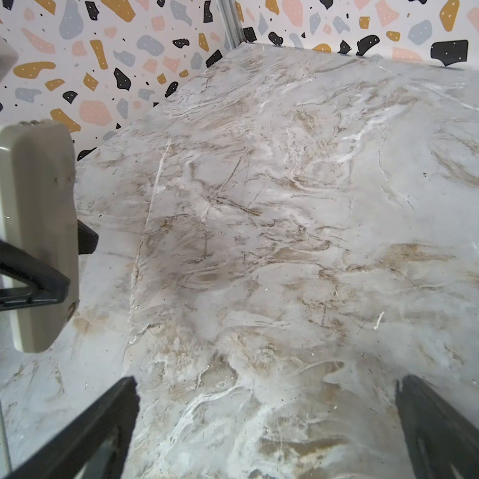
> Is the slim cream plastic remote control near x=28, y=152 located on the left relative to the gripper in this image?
yes
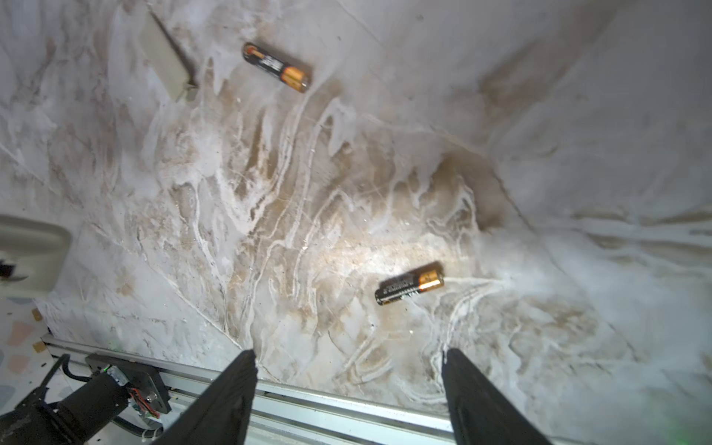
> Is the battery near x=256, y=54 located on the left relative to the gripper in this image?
yes
